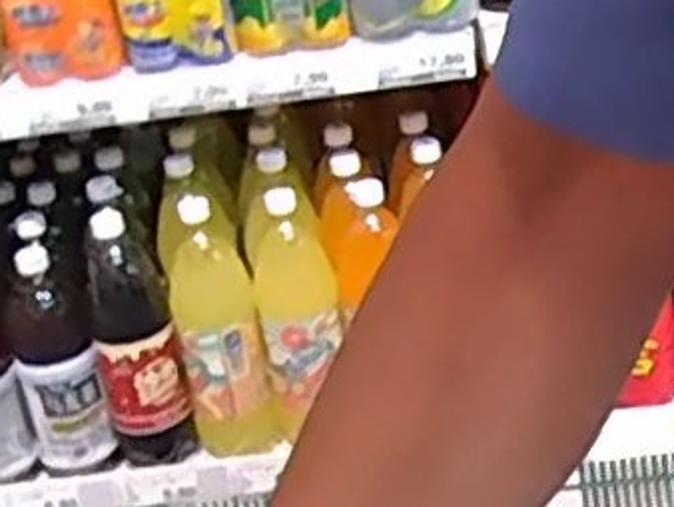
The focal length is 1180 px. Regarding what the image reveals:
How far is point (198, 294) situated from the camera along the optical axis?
1.21 m

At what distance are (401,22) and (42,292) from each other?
44.5 centimetres

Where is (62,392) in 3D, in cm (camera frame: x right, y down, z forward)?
(-27.5, 13.9, 119.9)

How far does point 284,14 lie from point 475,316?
0.78 meters

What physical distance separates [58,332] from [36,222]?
0.502 feet

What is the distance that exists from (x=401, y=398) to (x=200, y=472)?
0.90 m

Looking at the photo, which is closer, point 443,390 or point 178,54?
point 443,390

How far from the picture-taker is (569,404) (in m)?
0.39

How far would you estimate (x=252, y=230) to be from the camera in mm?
1175

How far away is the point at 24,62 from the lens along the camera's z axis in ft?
3.73

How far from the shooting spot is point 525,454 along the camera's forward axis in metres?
0.38

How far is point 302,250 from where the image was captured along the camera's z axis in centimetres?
118.3

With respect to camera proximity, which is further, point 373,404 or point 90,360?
point 90,360

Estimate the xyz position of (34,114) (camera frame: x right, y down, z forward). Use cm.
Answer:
(-28.9, -13.3, 114.1)

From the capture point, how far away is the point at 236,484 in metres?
1.24

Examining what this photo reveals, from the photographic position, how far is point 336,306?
1186mm

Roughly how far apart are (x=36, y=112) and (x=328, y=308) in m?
0.34

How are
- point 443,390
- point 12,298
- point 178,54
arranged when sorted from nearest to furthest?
1. point 443,390
2. point 178,54
3. point 12,298

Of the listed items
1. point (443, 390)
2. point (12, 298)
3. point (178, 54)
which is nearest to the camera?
point (443, 390)

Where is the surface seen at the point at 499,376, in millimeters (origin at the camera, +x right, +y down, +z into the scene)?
(51, 39, 373)

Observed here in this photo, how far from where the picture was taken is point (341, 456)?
14.89 inches

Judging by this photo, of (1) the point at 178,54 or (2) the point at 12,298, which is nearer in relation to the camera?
(1) the point at 178,54

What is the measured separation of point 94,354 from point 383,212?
12.71 inches
